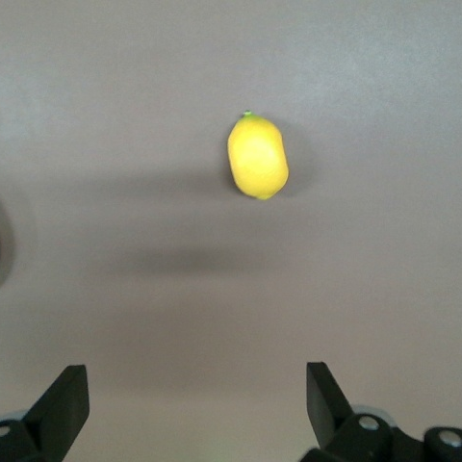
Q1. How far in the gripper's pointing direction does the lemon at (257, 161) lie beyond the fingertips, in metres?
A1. around 0.219 metres

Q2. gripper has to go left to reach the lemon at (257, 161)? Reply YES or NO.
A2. NO

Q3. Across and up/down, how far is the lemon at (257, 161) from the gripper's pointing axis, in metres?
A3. right by 0.047 metres, up by 0.106 metres

